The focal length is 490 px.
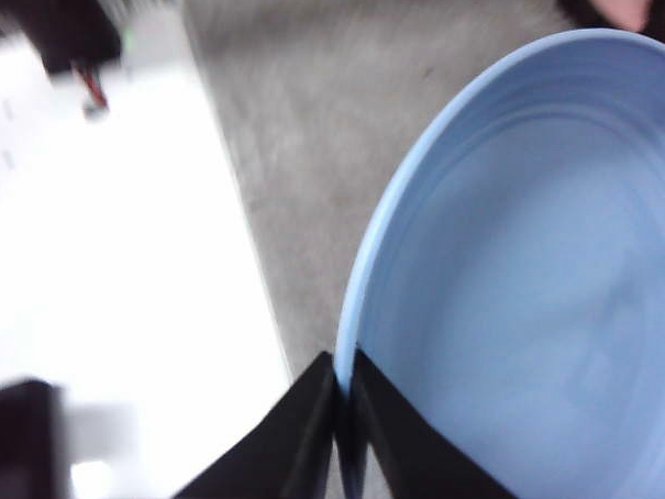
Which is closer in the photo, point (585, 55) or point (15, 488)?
point (585, 55)

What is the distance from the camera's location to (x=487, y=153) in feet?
0.496

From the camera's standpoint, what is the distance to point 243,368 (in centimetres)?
26.8

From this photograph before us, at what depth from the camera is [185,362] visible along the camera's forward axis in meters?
0.273

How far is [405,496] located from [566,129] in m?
0.134

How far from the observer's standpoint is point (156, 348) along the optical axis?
278 millimetres

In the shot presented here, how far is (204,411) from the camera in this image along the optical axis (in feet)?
0.852

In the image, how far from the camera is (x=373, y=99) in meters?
0.343

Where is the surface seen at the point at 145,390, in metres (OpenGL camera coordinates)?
(-0.100, -0.076, -0.267)

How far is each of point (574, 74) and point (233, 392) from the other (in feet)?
0.696

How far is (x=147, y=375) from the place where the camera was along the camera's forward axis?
271mm

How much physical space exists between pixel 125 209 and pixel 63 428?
0.437ft

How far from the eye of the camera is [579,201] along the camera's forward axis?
163mm

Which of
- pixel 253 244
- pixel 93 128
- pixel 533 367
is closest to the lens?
pixel 533 367

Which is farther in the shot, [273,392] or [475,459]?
[273,392]

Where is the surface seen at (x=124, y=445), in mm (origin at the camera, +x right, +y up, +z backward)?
(-106, -100, -255)

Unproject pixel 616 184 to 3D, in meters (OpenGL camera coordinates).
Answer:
(0.096, 0.022, -0.167)

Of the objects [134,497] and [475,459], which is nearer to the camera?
[475,459]

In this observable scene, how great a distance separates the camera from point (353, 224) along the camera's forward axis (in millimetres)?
301

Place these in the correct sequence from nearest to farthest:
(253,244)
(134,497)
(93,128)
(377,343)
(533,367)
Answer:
1. (377,343)
2. (533,367)
3. (134,497)
4. (253,244)
5. (93,128)

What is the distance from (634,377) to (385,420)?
121 millimetres

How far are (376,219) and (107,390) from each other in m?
0.225

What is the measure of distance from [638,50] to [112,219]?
29.1cm
